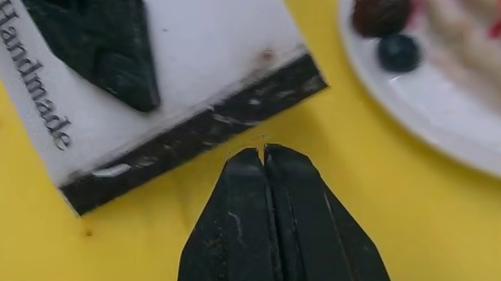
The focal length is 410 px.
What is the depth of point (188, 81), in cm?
10.1
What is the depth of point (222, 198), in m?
0.075
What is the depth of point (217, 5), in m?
0.099
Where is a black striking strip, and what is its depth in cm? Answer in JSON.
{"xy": [295, 82], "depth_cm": 9.8}
